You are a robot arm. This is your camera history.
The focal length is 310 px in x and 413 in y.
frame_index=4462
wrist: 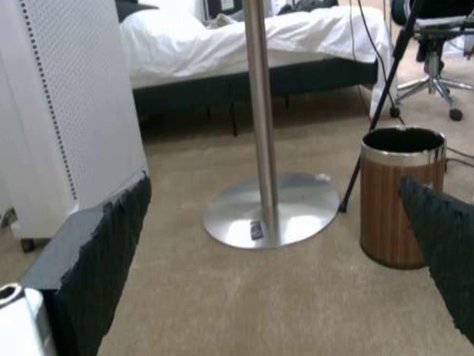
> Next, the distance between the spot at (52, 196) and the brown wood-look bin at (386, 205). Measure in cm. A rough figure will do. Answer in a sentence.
The straight-line distance between the spot at (52, 196) and the brown wood-look bin at (386, 205) is 115 centimeters.
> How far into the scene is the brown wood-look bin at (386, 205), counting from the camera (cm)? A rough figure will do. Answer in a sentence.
In this image, the depth of the brown wood-look bin at (386, 205) is roughly 81 centimeters.
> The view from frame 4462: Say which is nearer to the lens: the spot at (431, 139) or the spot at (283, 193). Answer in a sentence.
For the spot at (431, 139) versus the spot at (283, 193), closer to the camera is the spot at (431, 139).
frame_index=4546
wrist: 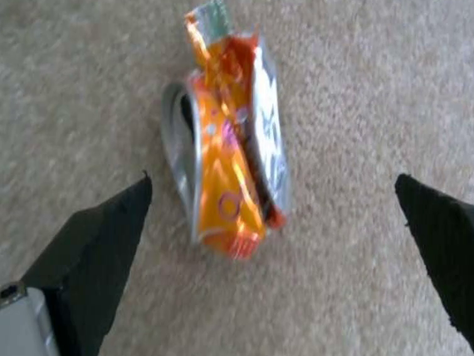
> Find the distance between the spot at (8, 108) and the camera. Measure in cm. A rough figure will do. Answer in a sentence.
The camera is separated from the spot at (8, 108) by 15 centimeters.
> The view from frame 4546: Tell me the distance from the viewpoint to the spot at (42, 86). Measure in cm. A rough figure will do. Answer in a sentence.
Seen from the camera, the spot at (42, 86) lies at a depth of 15 centimeters.
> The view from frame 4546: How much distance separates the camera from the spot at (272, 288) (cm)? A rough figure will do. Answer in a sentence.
The spot at (272, 288) lies at roughly 18 centimeters from the camera.
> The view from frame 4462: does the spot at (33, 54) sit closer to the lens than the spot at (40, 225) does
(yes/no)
yes
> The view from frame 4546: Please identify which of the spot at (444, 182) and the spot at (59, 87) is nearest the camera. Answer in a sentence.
Weighing the spot at (444, 182) against the spot at (59, 87) for camera distance, the nearer is the spot at (59, 87).
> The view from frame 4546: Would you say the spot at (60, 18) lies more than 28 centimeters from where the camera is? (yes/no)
no
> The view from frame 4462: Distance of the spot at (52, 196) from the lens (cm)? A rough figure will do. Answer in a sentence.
Seen from the camera, the spot at (52, 196) lies at a depth of 116 centimeters.
